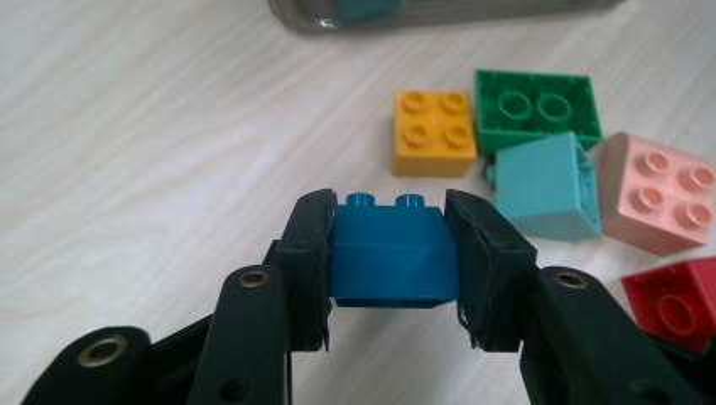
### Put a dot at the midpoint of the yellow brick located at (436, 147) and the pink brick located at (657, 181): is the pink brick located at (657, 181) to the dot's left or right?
right

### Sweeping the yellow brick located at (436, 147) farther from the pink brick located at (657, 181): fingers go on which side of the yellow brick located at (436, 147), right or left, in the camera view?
right

